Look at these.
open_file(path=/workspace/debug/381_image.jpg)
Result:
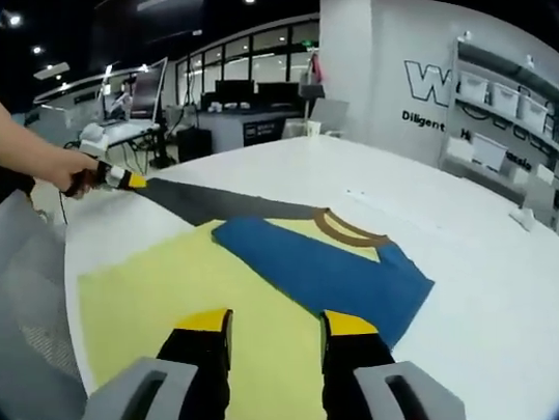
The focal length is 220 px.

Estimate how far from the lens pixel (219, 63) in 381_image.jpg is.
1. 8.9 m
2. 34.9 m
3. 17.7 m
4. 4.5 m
4
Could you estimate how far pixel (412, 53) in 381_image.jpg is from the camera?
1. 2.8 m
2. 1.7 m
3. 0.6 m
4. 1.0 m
2
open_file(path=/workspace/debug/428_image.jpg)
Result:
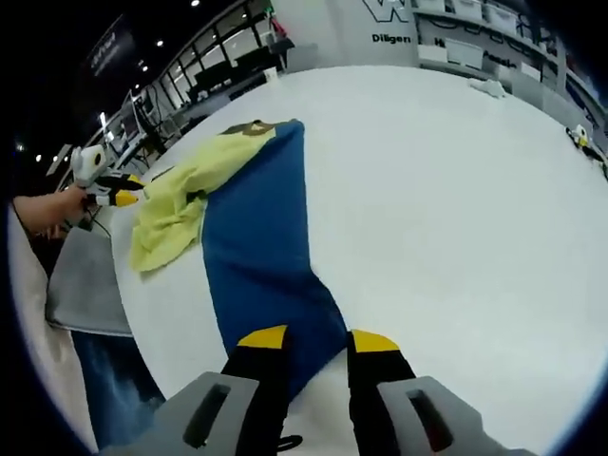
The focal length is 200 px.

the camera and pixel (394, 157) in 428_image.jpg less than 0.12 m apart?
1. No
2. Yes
1
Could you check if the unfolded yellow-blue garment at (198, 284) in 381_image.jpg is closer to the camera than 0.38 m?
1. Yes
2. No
1
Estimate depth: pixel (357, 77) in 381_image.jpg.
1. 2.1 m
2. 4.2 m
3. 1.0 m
1
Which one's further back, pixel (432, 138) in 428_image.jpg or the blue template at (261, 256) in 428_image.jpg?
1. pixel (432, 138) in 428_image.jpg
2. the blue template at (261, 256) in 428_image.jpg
1
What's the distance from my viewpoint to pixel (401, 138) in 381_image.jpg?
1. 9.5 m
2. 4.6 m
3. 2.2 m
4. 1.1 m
3
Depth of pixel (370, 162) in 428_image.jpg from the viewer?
0.2 m
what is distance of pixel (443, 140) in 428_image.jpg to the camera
0.2 m
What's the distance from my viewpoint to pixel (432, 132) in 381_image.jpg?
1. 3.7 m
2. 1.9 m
2
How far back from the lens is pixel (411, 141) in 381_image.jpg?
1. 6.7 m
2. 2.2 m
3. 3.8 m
2
